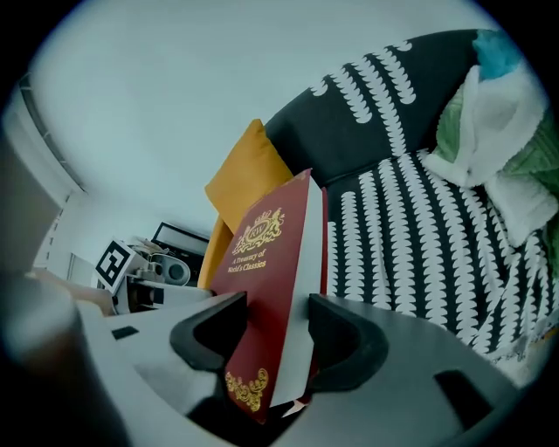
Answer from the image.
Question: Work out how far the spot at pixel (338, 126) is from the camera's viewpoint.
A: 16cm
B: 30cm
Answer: B

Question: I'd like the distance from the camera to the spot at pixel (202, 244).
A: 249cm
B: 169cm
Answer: B

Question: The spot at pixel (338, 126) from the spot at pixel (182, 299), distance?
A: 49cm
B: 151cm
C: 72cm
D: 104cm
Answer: A

